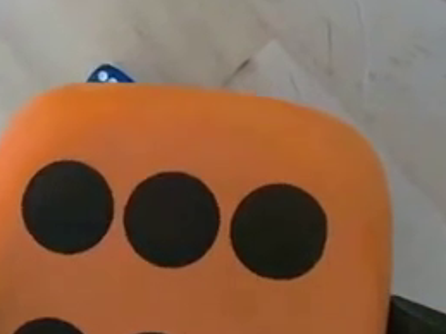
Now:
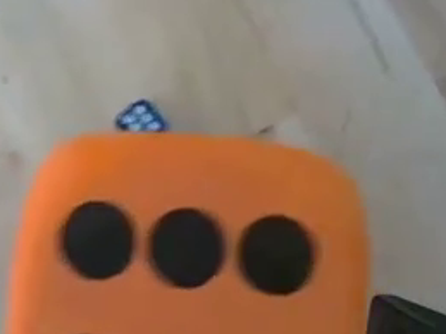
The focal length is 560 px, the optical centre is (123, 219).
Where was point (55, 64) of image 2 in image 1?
[1, 51]
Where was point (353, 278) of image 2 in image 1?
moved
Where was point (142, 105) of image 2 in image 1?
[104, 71]
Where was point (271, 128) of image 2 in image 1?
[250, 60]
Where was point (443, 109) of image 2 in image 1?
out of view
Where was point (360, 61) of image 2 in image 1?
out of view
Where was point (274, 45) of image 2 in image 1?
out of view
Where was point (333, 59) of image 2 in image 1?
out of view
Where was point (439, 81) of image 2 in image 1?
out of view
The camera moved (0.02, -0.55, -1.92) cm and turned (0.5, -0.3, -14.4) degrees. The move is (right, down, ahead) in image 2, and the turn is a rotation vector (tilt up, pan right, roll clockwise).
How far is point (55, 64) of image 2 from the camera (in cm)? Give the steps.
In image 1: (1, 51)
Lens distortion: small
Without the rotation = (1, 51) rotated by (-0.5, 0.3, 14.4) degrees = (49, 32)
Disparity in y = 32 - 64 = -32 px
Pixels from centre = 32 - 219 = -187 px
Depth = (focal length × move down - pixels from centre × move ahead) / disparity = (560 × (-0.55) - (-187) × (-1.92)) / (-32) = (-308 - 359.04) / (-32) = -667.04 / (-32) = 20.8 cm
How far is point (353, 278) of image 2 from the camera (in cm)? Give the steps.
In image 1: it moved, so can't triangulate
Depth ≈ 11.6 cm
